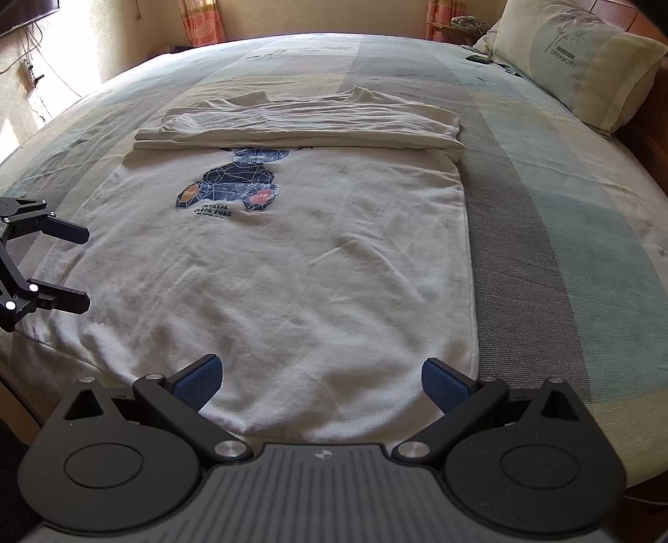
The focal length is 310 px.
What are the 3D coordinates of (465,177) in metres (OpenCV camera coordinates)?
(0.142, -0.110, 0.276)

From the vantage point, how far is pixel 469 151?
1.017ft

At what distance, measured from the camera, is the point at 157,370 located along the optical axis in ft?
0.546

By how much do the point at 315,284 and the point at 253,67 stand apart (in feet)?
2.199

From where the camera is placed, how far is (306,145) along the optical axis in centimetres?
31.5

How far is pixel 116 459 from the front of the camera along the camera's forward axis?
0.046 meters

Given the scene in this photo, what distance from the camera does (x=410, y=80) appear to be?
48.5 cm

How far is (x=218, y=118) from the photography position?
14.99 inches

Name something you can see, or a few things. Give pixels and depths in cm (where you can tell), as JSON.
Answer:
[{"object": "bed", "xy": [564, 216], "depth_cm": 24.2}, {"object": "pillow", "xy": [580, 59]}]

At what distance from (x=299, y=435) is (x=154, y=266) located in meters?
0.168

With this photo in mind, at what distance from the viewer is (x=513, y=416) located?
0.244 feet

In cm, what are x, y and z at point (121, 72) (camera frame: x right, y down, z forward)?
(-151.9, -161.6, 153.2)

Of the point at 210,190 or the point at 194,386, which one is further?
the point at 210,190

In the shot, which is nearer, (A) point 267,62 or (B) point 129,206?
(B) point 129,206

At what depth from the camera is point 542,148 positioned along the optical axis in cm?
33.8

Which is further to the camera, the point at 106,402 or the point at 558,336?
the point at 558,336

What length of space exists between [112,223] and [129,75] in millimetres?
1236

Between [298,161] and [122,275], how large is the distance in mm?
199
